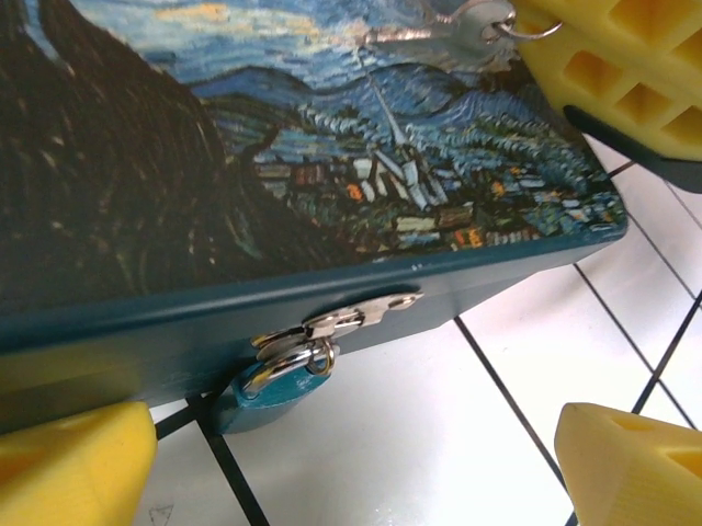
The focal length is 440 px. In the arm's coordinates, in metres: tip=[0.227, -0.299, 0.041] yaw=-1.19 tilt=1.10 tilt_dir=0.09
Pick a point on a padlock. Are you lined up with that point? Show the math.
Padlock: at (269, 388)
Where the gripper would land if lowered straight down: (295, 446)
Offset right in the picture: about -0.019 m
Offset up in the picture: about 0.007 m
Picture right, in the arm's axes = (cos(yaw), sin(yaw)) = (cos(-1.19), sin(-1.19)) = (0.372, -0.928)
Picture up, in the arm's axes = (-sin(yaw), cos(yaw)) = (0.928, 0.372)
Move = offset right * picture right + offset up * picture up = -0.019 * (0.372, -0.928) + 0.007 * (0.928, 0.372) = (-0.001, 0.020) m
New position = tip + move = (0.227, -0.299) + (-0.001, 0.020) = (0.226, -0.279) m
Length of the move = sqrt((-0.001)^2 + 0.020^2) = 0.02002 m
Lined up (within 0.02 m)? 0.02002 >= 0.02, so no
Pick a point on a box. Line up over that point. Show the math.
Box: at (330, 164)
Where the gripper would land if lowered straight down: (295, 446)
Offset right in the picture: about -0.027 m, ignoring height (the point only appears right of the landing spot because of the viewpoint)
Offset up in the picture: about 0.028 m
Picture right, in the arm's axes = (cos(yaw), sin(yaw)) = (cos(-1.19), sin(-1.19)) = (0.372, -0.928)
Picture up, in the arm's axes = (-sin(yaw), cos(yaw)) = (0.928, 0.372)
Move = offset right * picture right + offset up * picture up = -0.027 * (0.372, -0.928) + 0.028 * (0.928, 0.372) = (0.016, 0.035) m
New position = tip + move = (0.227, -0.299) + (0.016, 0.035) = (0.243, -0.264) m
Length of the move = sqrt(0.016^2 + 0.035^2) = 0.038 m
Lined up before the move (within 0.02 m)? 0.038 >= 0.02, so no
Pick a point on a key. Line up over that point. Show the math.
Key: at (466, 22)
Where the gripper would land if lowered straight down: (295, 446)
Offset right in the picture: about -0.003 m
Offset up in the picture: about 0.070 m
Picture right, in the arm's axes = (cos(yaw), sin(yaw)) = (cos(-1.19), sin(-1.19)) = (0.372, -0.928)
Picture up, in the arm's axes = (-sin(yaw), cos(yaw)) = (0.928, 0.372)
Move = offset right * picture right + offset up * picture up = -0.003 * (0.372, -0.928) + 0.070 * (0.928, 0.372) = (0.064, 0.029) m
New position = tip + move = (0.227, -0.299) + (0.064, 0.029) = (0.291, -0.270) m
Length of the move = sqrt(0.064^2 + 0.029^2) = 0.070 m
Lined up before the move (within 0.02 m)? 0.070 >= 0.02, so no
